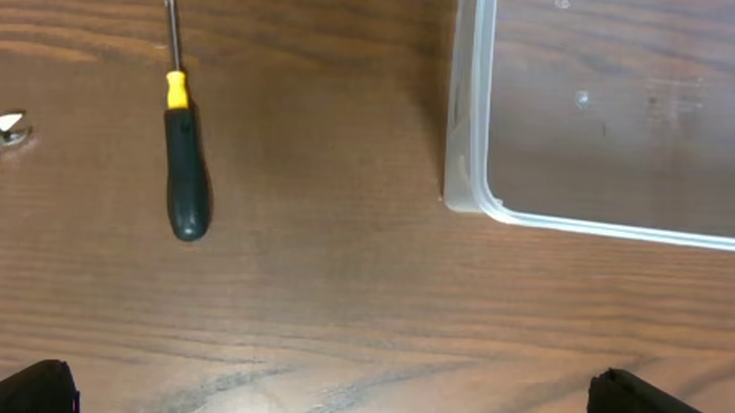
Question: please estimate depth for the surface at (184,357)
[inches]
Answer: roughly 12 in

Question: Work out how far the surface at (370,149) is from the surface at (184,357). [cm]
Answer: roughly 17 cm

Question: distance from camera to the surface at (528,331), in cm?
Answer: roughly 33 cm

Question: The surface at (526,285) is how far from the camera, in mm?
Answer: roughly 332 mm

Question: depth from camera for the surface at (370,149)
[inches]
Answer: roughly 13 in

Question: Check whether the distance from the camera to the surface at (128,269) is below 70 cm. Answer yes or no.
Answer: yes

